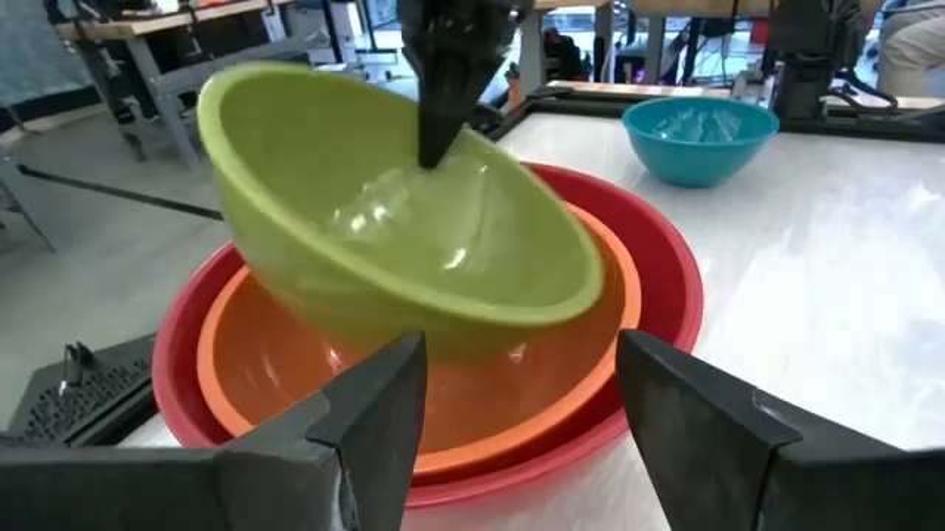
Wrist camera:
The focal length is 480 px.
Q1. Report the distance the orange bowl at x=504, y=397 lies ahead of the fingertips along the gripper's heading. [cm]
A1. About 13.2 centimetres.

